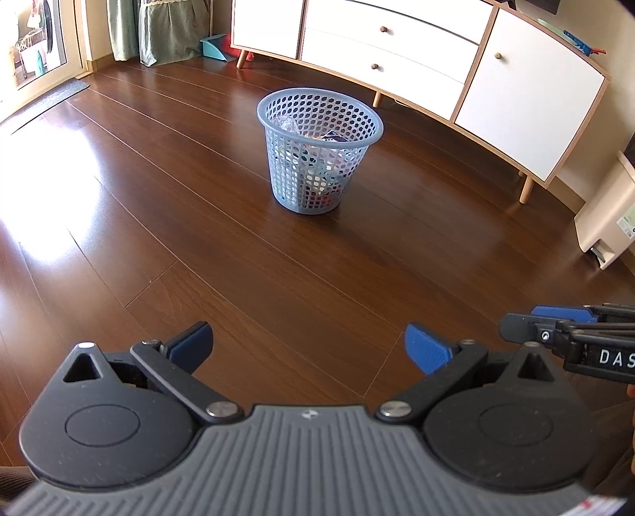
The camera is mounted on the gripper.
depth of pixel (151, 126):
84 cm.
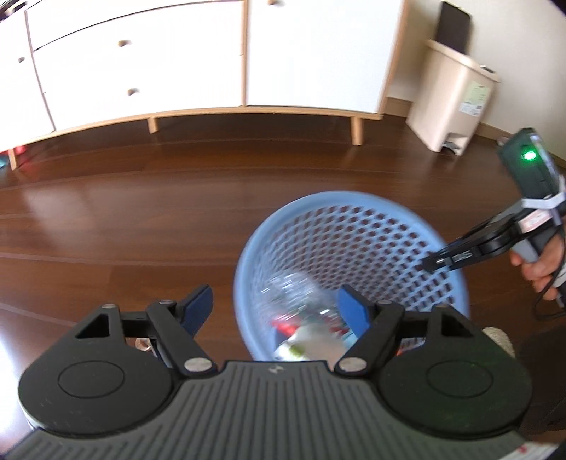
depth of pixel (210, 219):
54 cm.
